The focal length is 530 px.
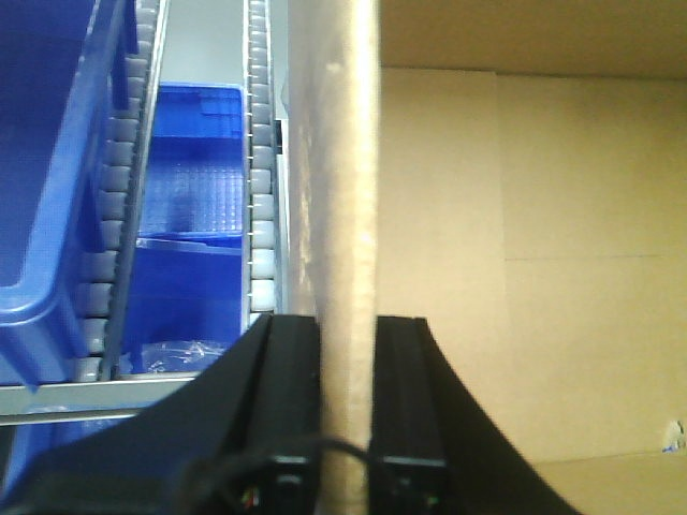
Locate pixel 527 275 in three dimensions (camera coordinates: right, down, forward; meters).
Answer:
(0.126, 0.027, 0.341)

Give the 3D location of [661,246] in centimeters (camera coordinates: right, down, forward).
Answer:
(22.1, 0.9, 35.9)

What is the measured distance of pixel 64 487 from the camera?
59mm

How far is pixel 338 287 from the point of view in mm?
94

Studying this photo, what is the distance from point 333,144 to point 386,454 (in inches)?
2.08

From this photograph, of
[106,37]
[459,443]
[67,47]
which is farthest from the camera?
[67,47]

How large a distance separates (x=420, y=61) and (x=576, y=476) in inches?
10.47

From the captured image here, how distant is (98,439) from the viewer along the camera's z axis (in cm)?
7.0

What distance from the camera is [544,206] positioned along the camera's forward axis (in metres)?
0.349

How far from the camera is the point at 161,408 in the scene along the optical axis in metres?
0.080

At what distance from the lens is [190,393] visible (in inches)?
3.33

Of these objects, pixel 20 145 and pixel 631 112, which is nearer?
pixel 631 112

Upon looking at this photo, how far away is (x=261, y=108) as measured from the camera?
0.674m

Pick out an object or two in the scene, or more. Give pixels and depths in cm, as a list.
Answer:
- box (558,268): 34.5 cm

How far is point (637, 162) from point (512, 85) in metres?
0.101

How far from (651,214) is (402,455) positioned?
1.157 feet

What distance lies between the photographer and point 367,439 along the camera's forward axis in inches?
3.31

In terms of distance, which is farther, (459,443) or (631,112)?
(631,112)
